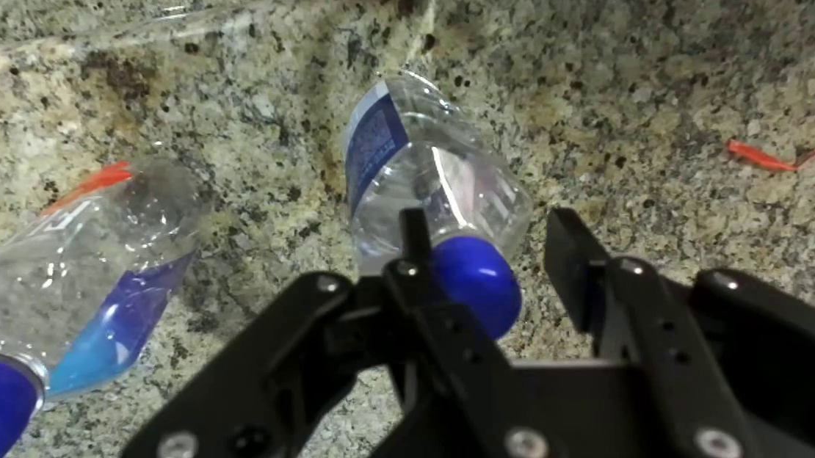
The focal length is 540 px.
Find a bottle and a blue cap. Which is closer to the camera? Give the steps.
Bottle: pixel (51, 312), depth ~ 19.7 cm
Blue cap: pixel (469, 264), depth ~ 15.5 cm
Comparison: 15.5 < 19.7
Closer to the camera: blue cap
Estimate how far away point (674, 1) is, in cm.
31.0
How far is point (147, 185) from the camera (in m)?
0.284
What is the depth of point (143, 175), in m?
0.285
